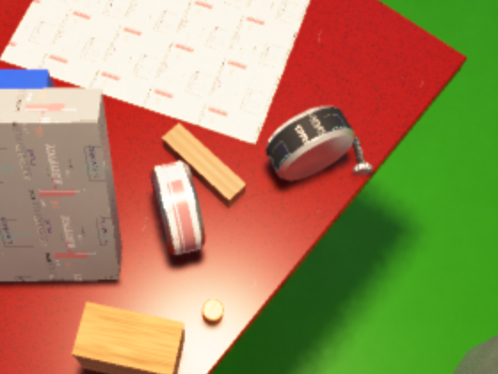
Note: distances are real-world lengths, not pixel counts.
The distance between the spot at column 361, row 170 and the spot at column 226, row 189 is 14cm.
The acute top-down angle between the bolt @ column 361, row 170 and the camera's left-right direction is 81°.
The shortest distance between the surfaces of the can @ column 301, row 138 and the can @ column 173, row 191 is 8cm.
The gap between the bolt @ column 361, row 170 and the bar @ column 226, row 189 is 11cm.
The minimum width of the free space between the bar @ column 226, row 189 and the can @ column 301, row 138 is 3cm.
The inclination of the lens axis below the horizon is 67°.
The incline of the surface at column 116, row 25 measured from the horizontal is 0°.
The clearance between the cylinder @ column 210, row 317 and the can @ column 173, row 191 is 5cm.
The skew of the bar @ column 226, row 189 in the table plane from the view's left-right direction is 44°.
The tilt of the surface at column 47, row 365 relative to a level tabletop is 0°.
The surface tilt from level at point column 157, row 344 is 0°.
